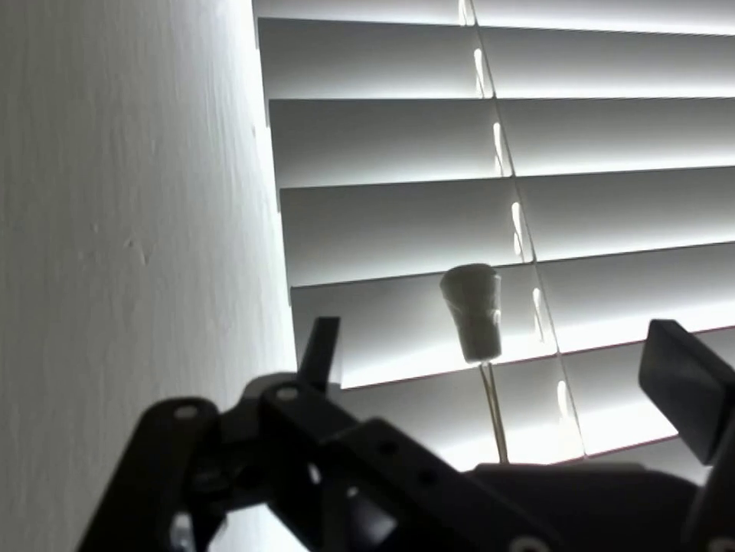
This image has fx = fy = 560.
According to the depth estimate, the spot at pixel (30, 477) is 0.228 m from the camera.
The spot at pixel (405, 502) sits 0.079 m from the camera.
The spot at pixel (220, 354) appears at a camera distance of 0.258 m.
